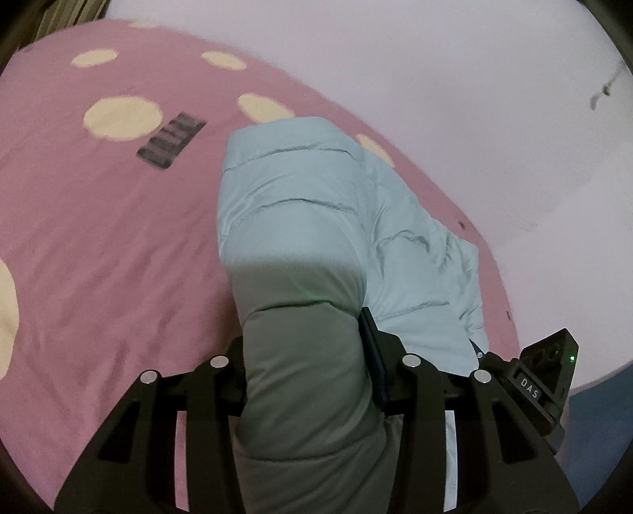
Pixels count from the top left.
Input: Point to the white wall, then give the depth in cm.
Output: [454, 79], 37.5cm
Input: What depth would a depth sensor at the camera report for the surface at [246, 396]?
Output: 6.9cm
